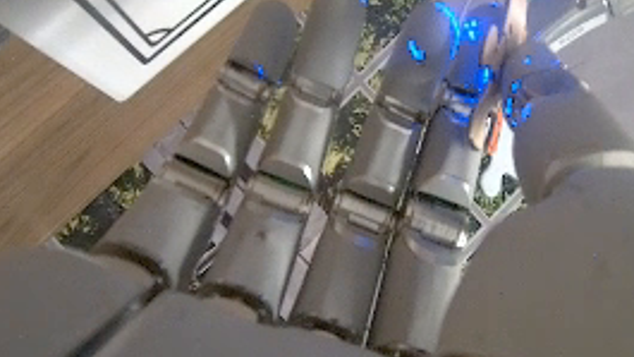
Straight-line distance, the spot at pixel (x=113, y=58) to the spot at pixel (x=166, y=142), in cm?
33
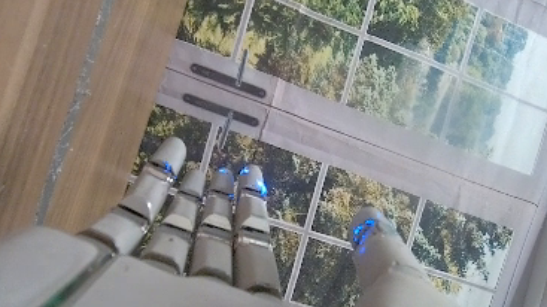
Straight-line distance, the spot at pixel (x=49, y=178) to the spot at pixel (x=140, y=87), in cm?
20
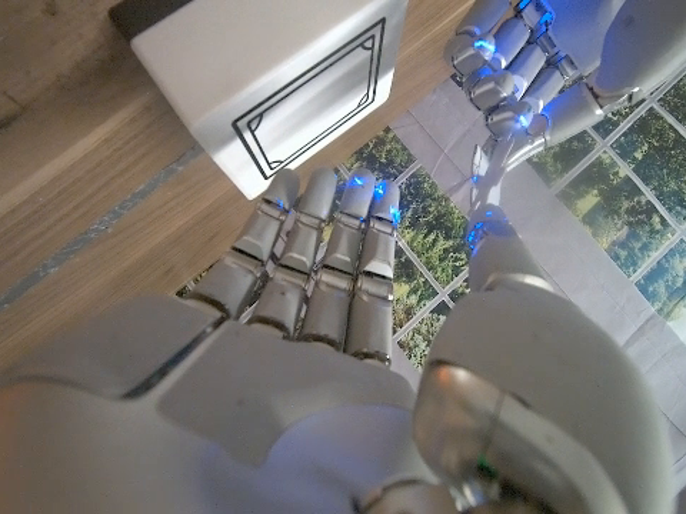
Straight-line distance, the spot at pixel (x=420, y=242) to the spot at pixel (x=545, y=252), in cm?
22
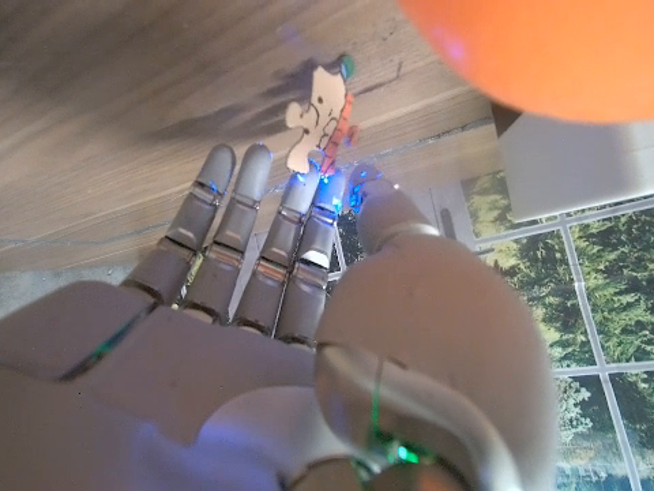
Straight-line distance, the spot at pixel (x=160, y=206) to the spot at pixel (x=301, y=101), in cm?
20
